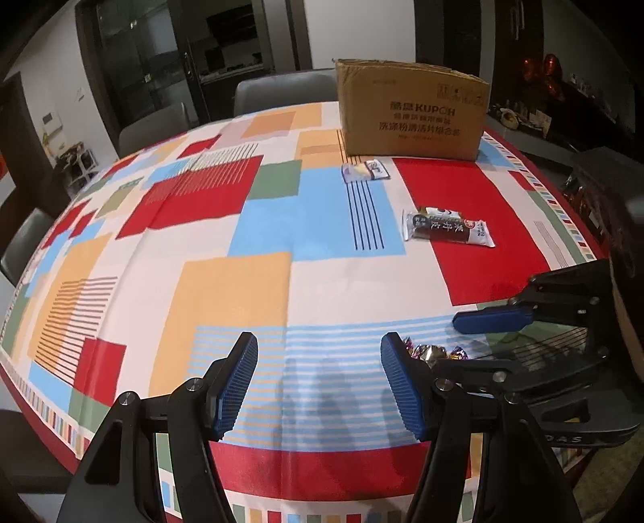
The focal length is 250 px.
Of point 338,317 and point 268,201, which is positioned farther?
point 268,201

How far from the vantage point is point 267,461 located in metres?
0.135

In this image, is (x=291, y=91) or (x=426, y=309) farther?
(x=291, y=91)

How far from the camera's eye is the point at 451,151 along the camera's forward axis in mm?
332

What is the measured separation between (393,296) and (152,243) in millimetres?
315

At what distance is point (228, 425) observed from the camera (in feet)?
0.230

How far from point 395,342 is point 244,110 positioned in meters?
0.852

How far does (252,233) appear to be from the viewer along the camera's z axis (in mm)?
273

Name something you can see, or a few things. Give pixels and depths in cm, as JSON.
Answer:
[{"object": "cardboard box", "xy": [412, 111], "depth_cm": 28.6}, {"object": "dark snack bar", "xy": [446, 230], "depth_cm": 23.0}, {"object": "bench", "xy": [342, 257], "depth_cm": 23.8}]

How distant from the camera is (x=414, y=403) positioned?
7.2 cm

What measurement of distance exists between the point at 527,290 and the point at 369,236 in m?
0.164

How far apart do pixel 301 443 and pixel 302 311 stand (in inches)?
4.23

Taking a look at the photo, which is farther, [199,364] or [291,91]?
[291,91]

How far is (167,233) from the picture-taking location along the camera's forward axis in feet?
0.981

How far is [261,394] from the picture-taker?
16.6 centimetres

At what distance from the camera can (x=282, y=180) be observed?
1.105 feet

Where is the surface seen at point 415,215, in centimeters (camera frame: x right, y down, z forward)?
(10.0, -6.0, 23.9)

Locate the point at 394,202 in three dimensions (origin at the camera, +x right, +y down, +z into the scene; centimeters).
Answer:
(9.2, -8.6, 28.2)
